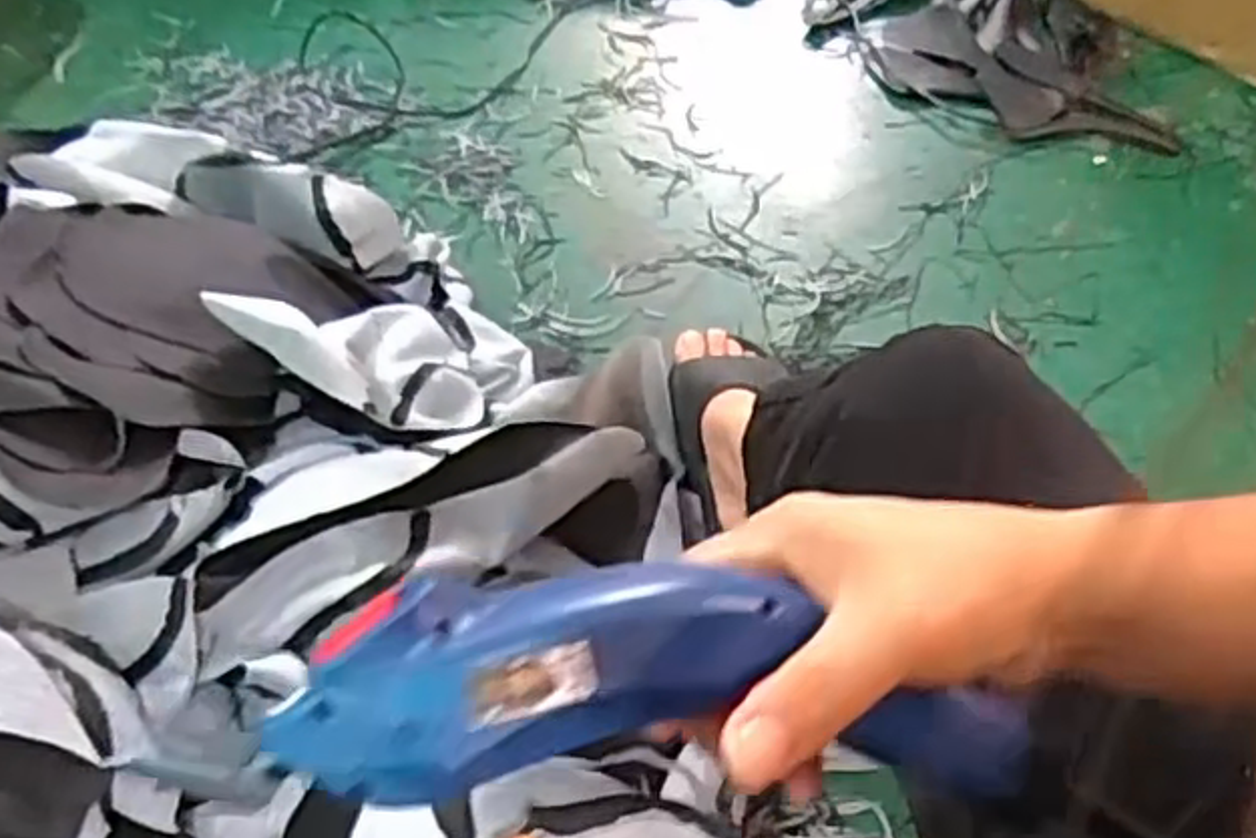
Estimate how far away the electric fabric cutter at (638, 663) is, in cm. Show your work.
Edges: (153, 743), (1032, 743)
True size parallel to the image plane ≈ 23.3 cm
Size in pixels = 1032 - 153 = 879 px
Focal length ≈ 1170 px
Depth = focal length · true size / size in pixels = 1170 · 23.3 / 879 = 31.0 cm
